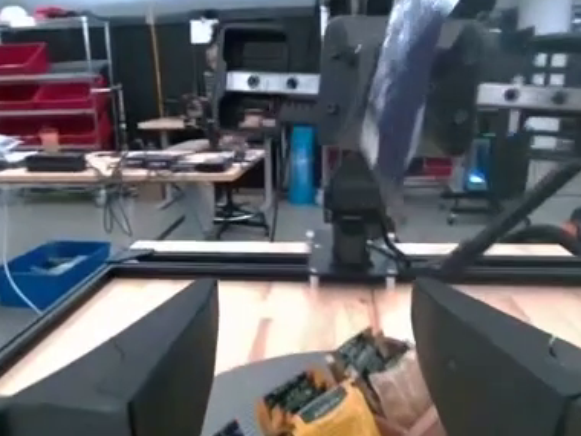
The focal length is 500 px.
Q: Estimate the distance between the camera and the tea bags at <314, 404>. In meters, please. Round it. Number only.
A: 0.3
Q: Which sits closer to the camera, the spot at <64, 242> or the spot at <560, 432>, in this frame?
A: spot at <560, 432>
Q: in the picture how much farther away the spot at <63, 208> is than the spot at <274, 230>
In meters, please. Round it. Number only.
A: 0.6
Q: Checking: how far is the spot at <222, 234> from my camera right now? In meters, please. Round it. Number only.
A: 3.4
